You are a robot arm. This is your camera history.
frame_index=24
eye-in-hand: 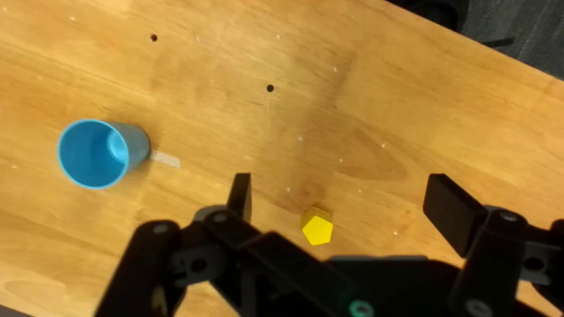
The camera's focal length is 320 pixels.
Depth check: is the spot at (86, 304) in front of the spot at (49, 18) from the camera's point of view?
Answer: no
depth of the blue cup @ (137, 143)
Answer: 38.9 centimetres
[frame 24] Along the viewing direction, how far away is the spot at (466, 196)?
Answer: 13.2 centimetres
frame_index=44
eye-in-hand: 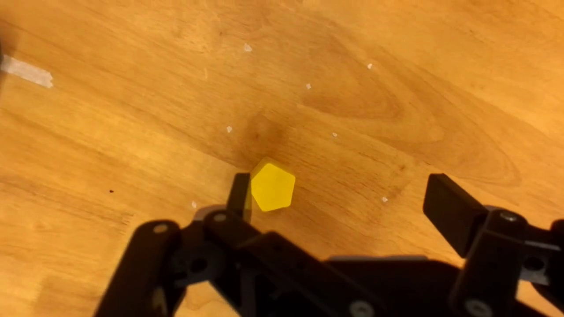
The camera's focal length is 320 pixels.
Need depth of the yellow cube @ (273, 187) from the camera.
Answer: 26.5 centimetres
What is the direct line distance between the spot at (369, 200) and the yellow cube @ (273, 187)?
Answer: 10.7 centimetres
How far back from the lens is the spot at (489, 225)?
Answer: 10.7 centimetres
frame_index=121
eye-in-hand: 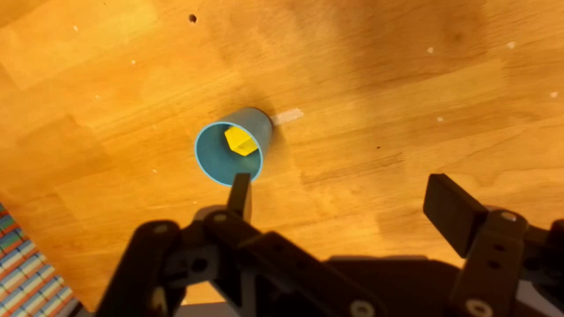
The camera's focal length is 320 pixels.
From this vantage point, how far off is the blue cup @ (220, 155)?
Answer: 39.4 centimetres
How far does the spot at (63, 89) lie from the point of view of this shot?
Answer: 46.8 centimetres
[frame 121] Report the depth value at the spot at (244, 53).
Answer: 38.1 centimetres
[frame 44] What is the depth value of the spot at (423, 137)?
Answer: 30.9 centimetres
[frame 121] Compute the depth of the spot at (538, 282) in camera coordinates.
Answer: 11.5 centimetres
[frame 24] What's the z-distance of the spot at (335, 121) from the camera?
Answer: 42.4 centimetres
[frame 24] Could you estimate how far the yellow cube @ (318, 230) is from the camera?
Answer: 41.2 centimetres
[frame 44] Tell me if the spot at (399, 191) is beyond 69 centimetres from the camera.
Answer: no
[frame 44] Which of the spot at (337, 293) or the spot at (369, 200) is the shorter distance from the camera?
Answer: the spot at (337, 293)
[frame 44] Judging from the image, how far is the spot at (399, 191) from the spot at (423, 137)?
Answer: 5.6 centimetres
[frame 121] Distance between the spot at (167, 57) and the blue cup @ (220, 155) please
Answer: 14.3 centimetres
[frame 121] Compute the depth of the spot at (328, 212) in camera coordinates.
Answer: 46.0 centimetres
